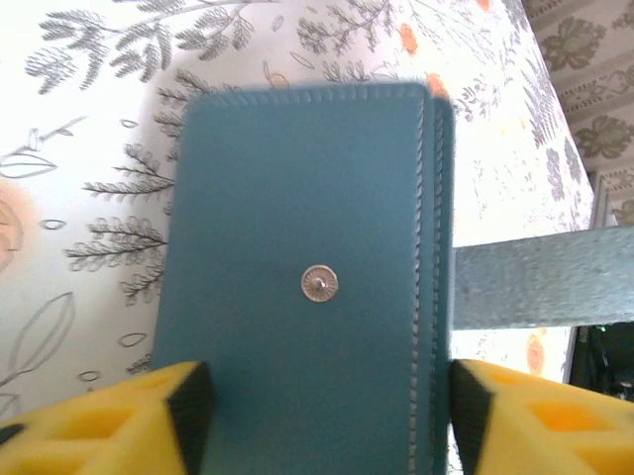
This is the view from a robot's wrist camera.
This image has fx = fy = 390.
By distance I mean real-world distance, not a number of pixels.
The spot at (162,296) and the spot at (331,351) are 4.9 cm apart.
Comparing the spot at (329,42) with the spot at (562,335), the object at greater depth is the spot at (562,335).
The spot at (519,96) appears at a camera distance of 38.1 cm.
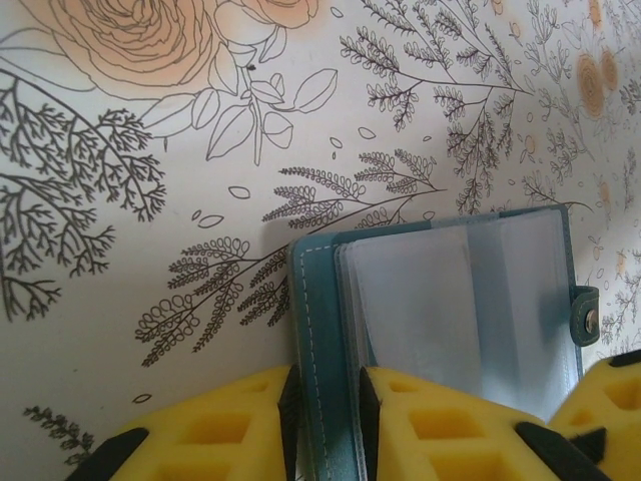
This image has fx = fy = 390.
The spot at (239,407) and the spot at (252,379) are 0.9 cm apart.
Comparing the spot at (581,193) with the spot at (172,198), the object at greater depth is the spot at (581,193).
The spot at (497,107) appears at a camera distance of 16.9 cm.
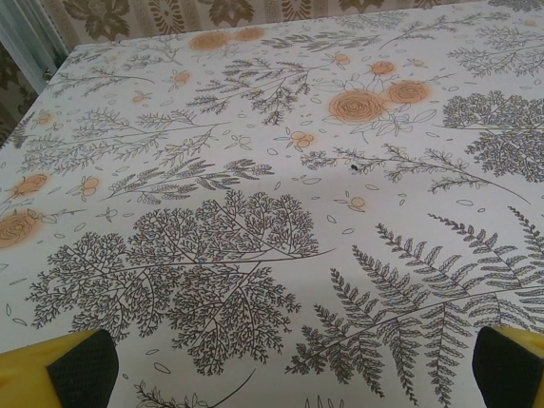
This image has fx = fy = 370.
The spot at (316,318) and the spot at (425,143) are 13.9 cm apart.
Comparing the spot at (316,318) with the spot at (285,247), the object at greater depth is the spot at (285,247).
The spot at (425,143) appears at a camera distance of 23.7 cm.
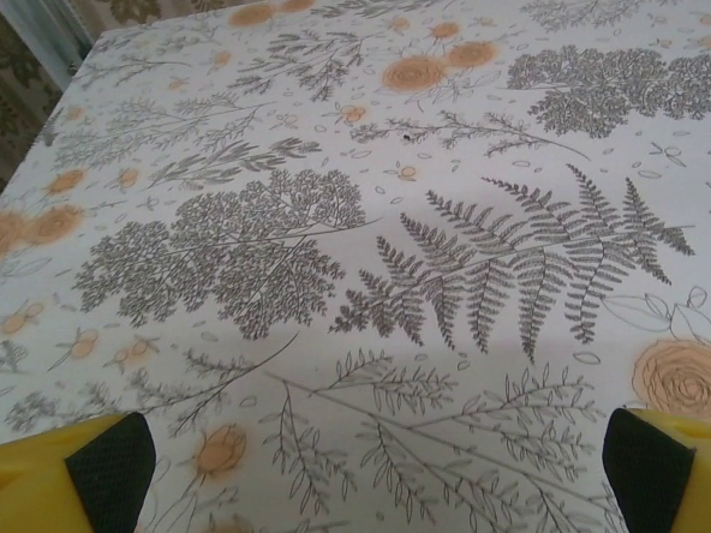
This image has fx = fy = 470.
The spot at (605,137) and the spot at (262,407) are 21.6 cm apart.
Comparing the spot at (479,53) with the spot at (605,137), the object at greater depth is the spot at (479,53).
The spot at (219,59) appears at a camera distance of 36.4 cm.
